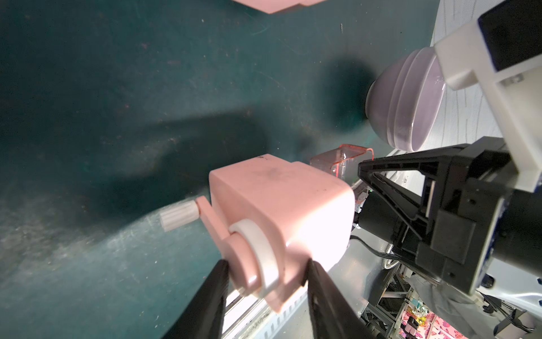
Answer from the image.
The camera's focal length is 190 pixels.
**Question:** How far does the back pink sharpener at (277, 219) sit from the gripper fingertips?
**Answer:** Close to 0.032 meters.

